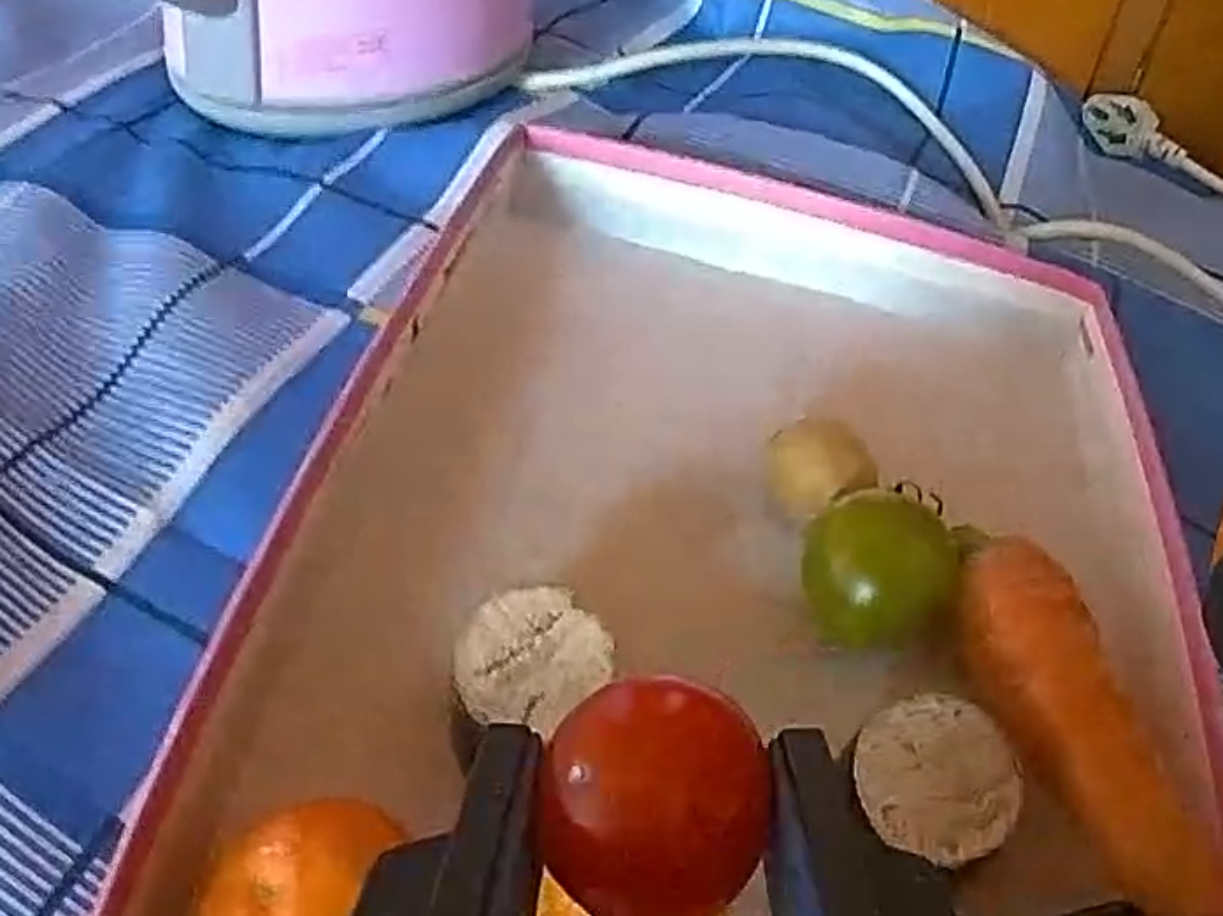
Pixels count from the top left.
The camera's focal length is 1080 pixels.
Which horizontal direction in the image must a gripper holding the carrot go to deliver it to the pale round fruit located at (816, 458), right or left? left
If you rotated this photo by 180 degrees, would the carrot be the lower of the two, compared with the pale round fruit located at (816, 458)? no
Printed on a clear overhead transparency and flipped over, which side of the red tomato located at (651, 783) would the carrot show up on, left or right? left
In a camera frame with z pointing forward, is the z-offset from the red tomato located at (651, 783) to the pale round fruit located at (816, 458) negative or positive? positive
Turning the photo upside down by flipping it top to bottom, on which side would the green tomato located at (876, 553) appear, left or right? right
